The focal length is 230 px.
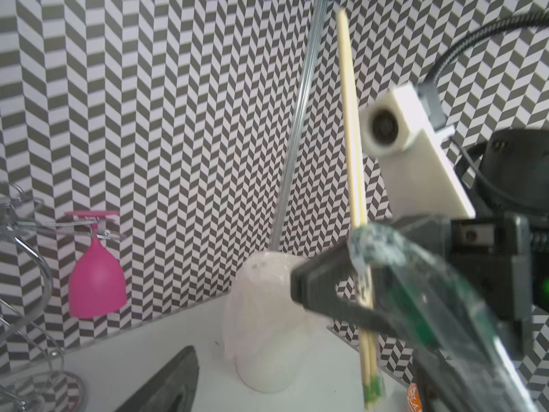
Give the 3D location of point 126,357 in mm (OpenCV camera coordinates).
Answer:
(-327, 317, 522)

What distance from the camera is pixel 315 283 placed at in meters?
0.096

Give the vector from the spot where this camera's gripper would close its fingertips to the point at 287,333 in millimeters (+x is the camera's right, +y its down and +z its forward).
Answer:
(18, 174, 337)

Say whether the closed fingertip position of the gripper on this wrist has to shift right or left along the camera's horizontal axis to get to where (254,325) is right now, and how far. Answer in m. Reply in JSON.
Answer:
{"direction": "left", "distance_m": 0.043}

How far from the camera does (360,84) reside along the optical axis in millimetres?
650

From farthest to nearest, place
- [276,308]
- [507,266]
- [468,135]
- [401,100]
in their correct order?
[468,135] → [276,308] → [401,100] → [507,266]

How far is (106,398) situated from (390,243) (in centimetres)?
59.7

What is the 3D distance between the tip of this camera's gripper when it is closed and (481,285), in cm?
9.7

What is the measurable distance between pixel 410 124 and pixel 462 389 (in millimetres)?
118

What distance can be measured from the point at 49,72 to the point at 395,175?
540 mm

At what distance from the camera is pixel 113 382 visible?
18.40 inches

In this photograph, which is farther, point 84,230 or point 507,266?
point 84,230

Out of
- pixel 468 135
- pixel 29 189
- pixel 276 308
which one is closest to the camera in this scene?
pixel 276 308

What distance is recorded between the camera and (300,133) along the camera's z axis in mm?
797

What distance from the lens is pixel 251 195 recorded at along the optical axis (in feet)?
2.581

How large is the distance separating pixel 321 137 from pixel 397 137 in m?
0.637

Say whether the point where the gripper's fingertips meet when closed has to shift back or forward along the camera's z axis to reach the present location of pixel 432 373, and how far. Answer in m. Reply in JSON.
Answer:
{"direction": "back", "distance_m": 0.022}

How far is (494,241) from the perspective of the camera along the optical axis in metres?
0.100

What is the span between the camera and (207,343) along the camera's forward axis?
0.586 metres

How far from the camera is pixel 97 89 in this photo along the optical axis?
45.8cm

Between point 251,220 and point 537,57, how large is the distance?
77.6cm

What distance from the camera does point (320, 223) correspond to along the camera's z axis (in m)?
0.760

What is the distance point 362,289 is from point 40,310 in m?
0.534

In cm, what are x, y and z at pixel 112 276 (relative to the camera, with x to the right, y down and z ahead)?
(-29.6, 12.5, 44.6)

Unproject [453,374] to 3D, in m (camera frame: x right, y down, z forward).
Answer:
(0.072, 0.064, 0.083)

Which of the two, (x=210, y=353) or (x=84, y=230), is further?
(x=210, y=353)

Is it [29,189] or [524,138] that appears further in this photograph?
[29,189]
